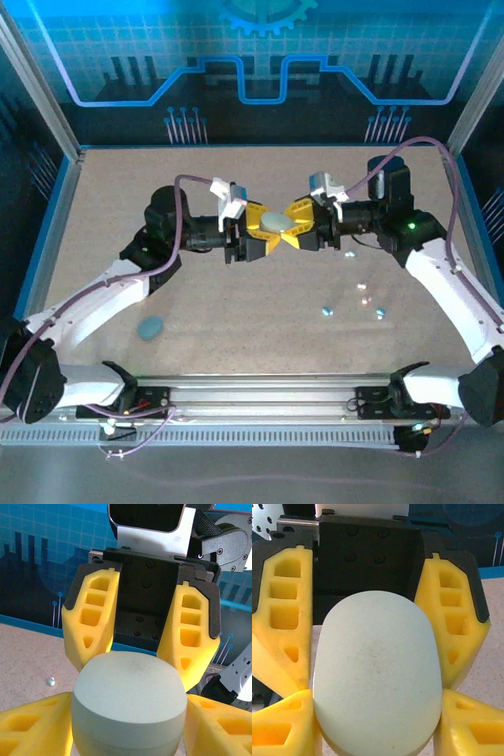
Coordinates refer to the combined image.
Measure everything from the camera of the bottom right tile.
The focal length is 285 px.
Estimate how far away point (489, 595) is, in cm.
69.2
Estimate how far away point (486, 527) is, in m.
0.753
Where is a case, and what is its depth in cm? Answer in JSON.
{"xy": [378, 678], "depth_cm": 8.6}
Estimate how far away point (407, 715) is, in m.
0.080
